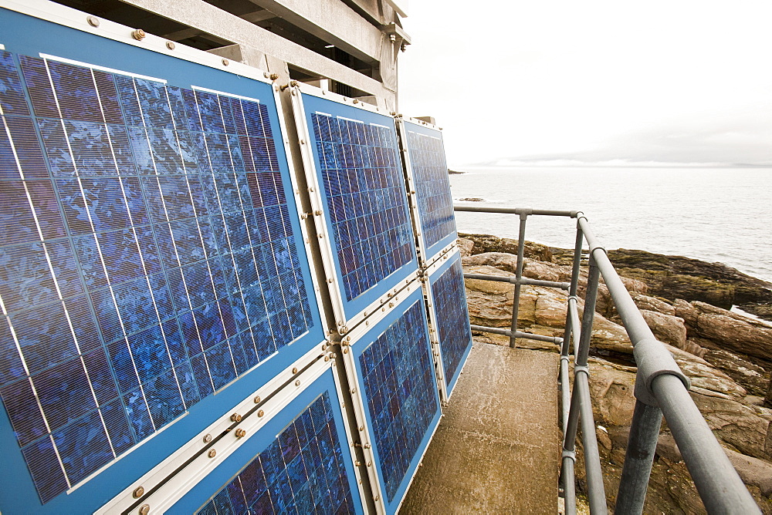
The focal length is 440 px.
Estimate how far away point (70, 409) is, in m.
0.968
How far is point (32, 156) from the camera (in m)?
0.930
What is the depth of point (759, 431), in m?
3.522
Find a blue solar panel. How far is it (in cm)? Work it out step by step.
Position in the image: (361, 198)
Edges: (341, 104), (380, 294)
Apparent size = sqrt((380 - 341)^2 + (294 - 104)^2) = 194 px
True size: about 85.4 cm
Distance = focal length * true size / apparent size = 440 * 85.4 / 194 = 193.7 cm
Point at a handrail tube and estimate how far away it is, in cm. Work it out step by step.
Position in the image: (519, 274)
Edges: (512, 347), (523, 213)
Apparent size = sqrt((523 - 512)^2 + (347 - 213)^2) = 134 px
True size: about 105.2 cm
Distance = focal length * true size / apparent size = 440 * 105.2 / 134 = 345.4 cm
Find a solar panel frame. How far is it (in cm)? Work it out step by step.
Position in the image: (322, 208)
Edges: (322, 90), (363, 317)
Apparent size = sqrt((363 - 322)^2 + (317 - 90)^2) = 231 px
True size: about 89.3 cm
Distance = focal length * true size / apparent size = 440 * 89.3 / 231 = 170.1 cm
